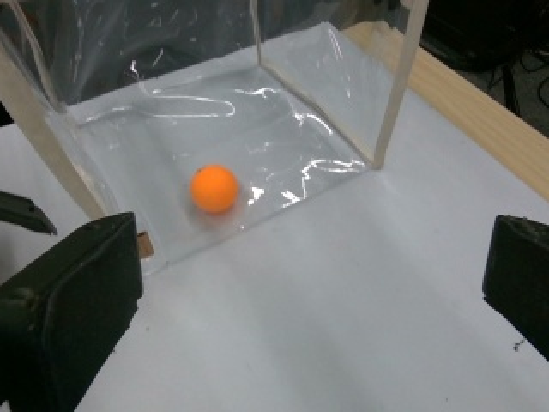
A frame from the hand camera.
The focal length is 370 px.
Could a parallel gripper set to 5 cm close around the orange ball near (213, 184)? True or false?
true

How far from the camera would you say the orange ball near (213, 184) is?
Approximately 30.2 cm.

